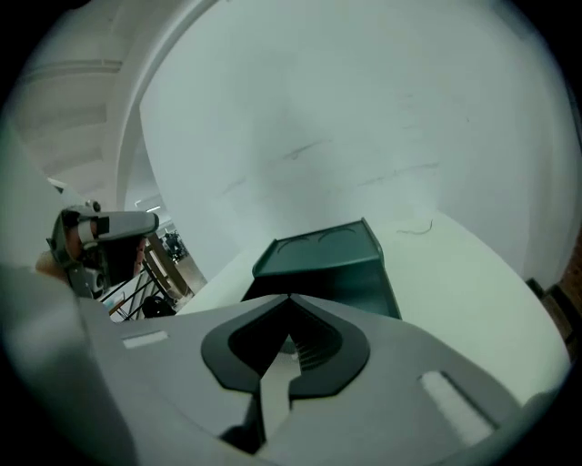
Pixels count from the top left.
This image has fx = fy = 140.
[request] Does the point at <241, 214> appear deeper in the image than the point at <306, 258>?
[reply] Yes.
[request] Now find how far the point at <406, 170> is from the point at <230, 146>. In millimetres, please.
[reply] 598 mm.
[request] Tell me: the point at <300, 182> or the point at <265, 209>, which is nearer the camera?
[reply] The point at <300, 182>.
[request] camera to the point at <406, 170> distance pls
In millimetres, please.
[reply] 310 mm.
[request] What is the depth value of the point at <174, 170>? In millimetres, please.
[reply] 608 mm.
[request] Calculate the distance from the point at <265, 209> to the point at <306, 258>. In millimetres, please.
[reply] 315 mm.
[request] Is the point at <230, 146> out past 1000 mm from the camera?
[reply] No.
